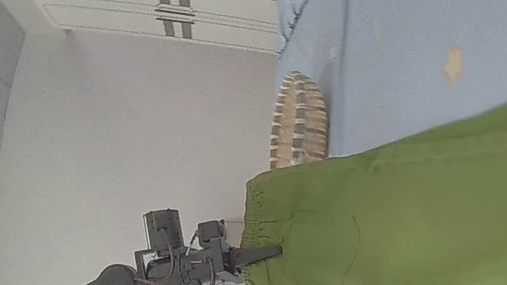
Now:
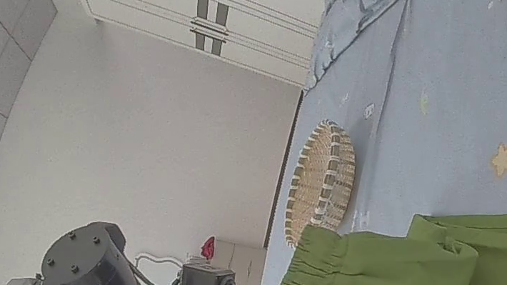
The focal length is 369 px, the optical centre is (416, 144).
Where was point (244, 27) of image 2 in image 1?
[208, 4]
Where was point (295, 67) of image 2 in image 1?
[265, 34]
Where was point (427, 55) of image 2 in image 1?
out of view
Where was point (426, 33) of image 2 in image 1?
out of view
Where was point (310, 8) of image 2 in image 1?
out of view
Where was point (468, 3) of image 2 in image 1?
out of view
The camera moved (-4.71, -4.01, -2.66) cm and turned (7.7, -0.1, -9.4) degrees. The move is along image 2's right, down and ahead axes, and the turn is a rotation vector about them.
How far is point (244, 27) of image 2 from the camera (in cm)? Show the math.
Match in image 1: (208, 4)
Lens distortion: too large to triangulate
Depth by eye ≈ 203.7 cm
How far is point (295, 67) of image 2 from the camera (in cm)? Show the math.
Match in image 1: (265, 34)
Lens distortion: too large to triangulate
Depth by eye ≈ 245.7 cm
